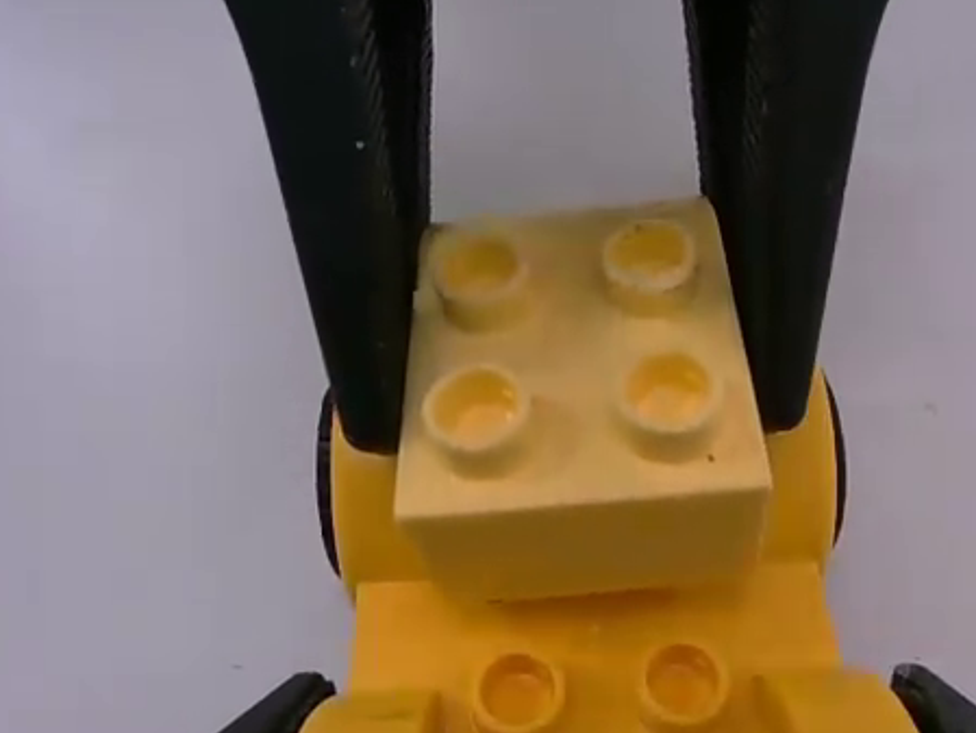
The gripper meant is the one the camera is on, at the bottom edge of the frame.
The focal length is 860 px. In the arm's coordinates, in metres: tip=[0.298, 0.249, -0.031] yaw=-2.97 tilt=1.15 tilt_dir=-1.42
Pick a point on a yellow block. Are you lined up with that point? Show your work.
Yellow block: at (583, 451)
Where the gripper would land if it went straight down: (608, 718)
Offset right in the picture ≈ -0.004 m
Offset up in the picture ≈ 0.013 m
Picture right, in the arm's axes = (cos(yaw), sin(yaw)) = (cos(-2.97), sin(-2.97)) = (-0.985, -0.171)
Picture up, in the arm's axes = (-sin(yaw), cos(yaw)) = (0.171, -0.985)
Move = offset right × picture right + offset up × picture up = -0.004 × (-0.985, -0.171) + 0.013 × (0.171, -0.985) = (0.006, -0.012) m
Target = tip + move = (0.298, 0.249) + (0.006, -0.012) = (0.304, 0.237) m
Length of the move = √(0.006² + (-0.012)²) = 0.013 m
Lined up (within 0.02 m)? 0.013 < 0.02, so yes
